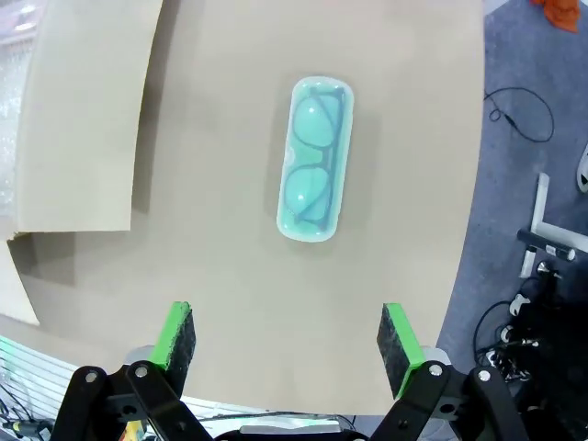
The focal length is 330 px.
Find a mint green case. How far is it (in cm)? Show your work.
Location: (322, 107)
Opposite edges: (304, 241), (326, 77)
Size in the image = √((326 − 304)² + (241 − 77)²) = 165 px
True size ≈ 16.8 cm
Depth = focal length × true size ÷ size in the image = 330 × 16.8 ÷ 165 = 33.6 cm
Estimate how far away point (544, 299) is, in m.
1.24
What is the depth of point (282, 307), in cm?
36.6
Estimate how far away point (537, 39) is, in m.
1.07
